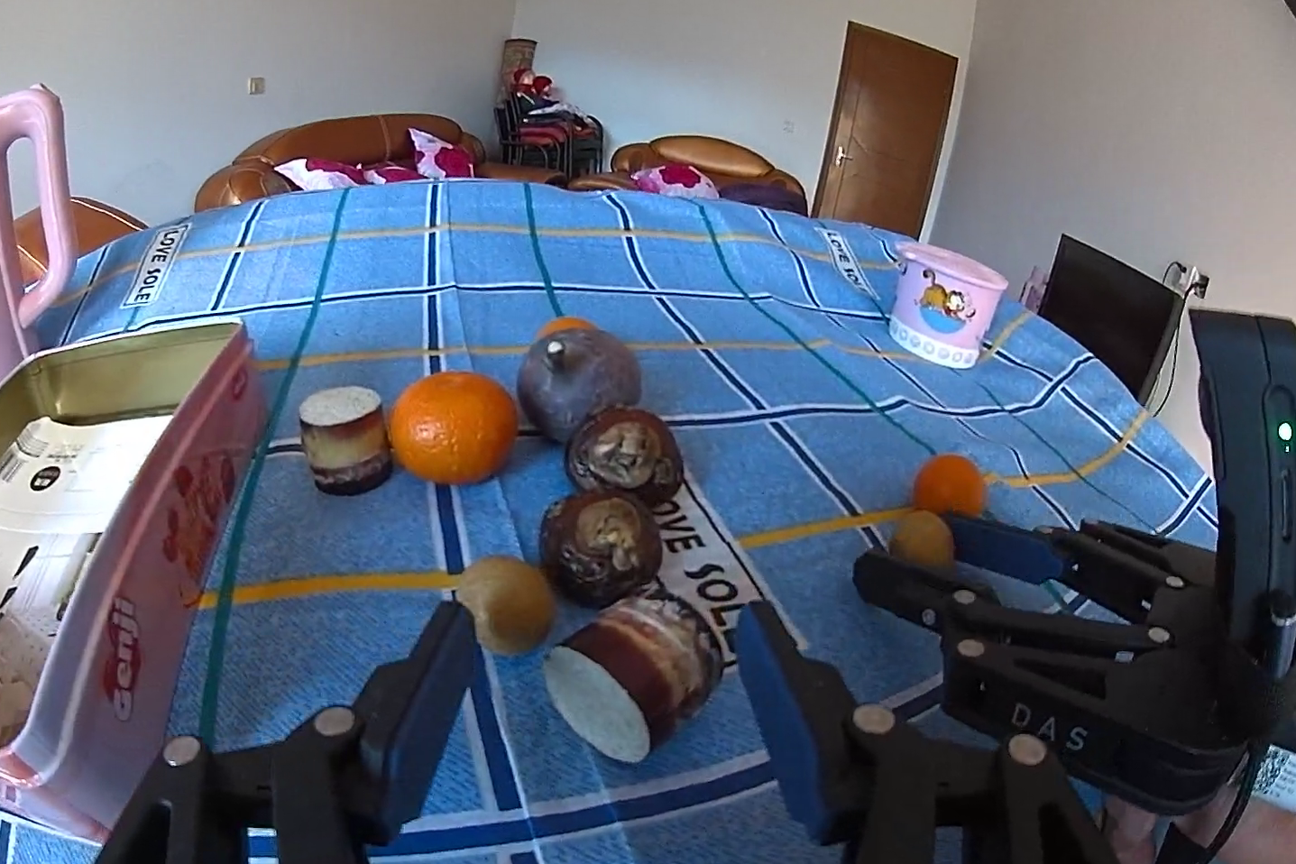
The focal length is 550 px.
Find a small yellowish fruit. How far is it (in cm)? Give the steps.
Pixel: (506, 604)
Endpoints: (486, 557), (532, 647)
Apparent size = sqrt((532 - 486)^2 + (647 - 557)^2) = 101 px
True size ≈ 2.6 cm
Distance from the camera = focal length * true size / apparent size = 550 * 2.6 / 101 = 14.2 cm
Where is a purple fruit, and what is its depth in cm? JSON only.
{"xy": [577, 384], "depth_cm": 20.1}
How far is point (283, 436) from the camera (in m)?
0.21
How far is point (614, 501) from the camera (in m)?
0.17
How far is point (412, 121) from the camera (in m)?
2.59
